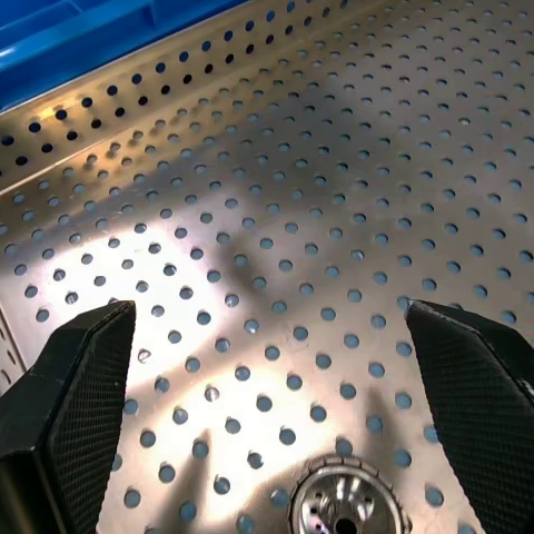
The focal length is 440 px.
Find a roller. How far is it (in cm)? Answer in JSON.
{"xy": [346, 515], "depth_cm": 13.6}
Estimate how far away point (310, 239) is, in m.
0.204
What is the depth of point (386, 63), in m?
0.259
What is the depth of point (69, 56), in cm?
20.5
